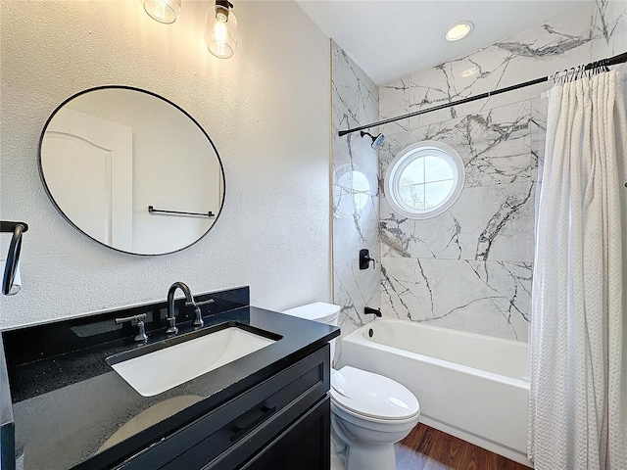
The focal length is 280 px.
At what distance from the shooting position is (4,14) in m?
0.76

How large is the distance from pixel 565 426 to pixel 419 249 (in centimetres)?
141

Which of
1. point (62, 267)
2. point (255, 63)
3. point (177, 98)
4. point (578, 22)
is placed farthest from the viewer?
point (578, 22)

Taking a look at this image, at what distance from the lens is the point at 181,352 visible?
97cm

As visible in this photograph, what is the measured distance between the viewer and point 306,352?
2.91 ft

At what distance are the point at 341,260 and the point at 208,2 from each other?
165cm

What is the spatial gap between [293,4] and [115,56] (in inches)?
48.1

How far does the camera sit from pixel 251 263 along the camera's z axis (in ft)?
4.70

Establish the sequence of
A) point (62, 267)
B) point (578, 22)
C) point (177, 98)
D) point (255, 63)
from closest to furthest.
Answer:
1. point (62, 267)
2. point (177, 98)
3. point (255, 63)
4. point (578, 22)

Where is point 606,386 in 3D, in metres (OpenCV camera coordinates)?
(1.25, 0.65, 1.18)

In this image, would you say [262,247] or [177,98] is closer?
[177,98]

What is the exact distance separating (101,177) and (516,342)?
2.64 m

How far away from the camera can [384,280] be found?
2.62 m

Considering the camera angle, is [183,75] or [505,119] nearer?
[183,75]

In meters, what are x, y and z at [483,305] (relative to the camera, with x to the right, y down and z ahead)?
(1.33, 0.55, 2.16)

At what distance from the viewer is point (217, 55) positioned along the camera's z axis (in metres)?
1.23

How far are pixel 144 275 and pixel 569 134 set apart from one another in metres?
1.98

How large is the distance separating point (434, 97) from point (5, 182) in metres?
2.69

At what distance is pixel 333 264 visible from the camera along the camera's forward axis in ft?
6.55

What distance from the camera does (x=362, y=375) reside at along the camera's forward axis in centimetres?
156

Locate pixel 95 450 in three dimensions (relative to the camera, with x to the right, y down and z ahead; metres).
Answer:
(-0.35, 0.35, 0.45)

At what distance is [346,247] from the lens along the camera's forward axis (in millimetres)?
2152

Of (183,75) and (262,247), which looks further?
(262,247)
